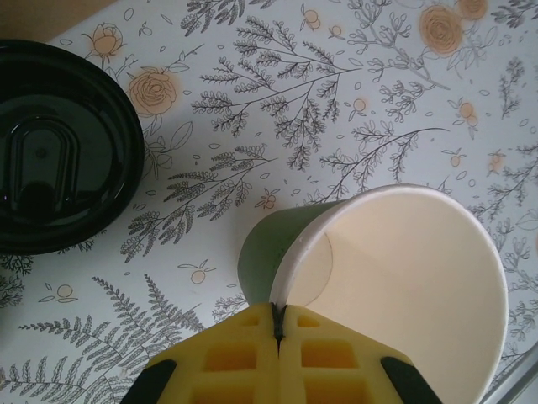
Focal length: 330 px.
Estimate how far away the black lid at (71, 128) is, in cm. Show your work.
Real span ≈ 8.8 cm
Opposite edges: (71, 54), (71, 244)
Span in the image = 244 − 54 = 190 px
Depth = focal length × real span ÷ span in the image = 330 × 8.8 ÷ 190 = 15.3 cm
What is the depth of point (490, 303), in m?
0.12
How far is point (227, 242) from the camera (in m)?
0.21
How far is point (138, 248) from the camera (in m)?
0.19
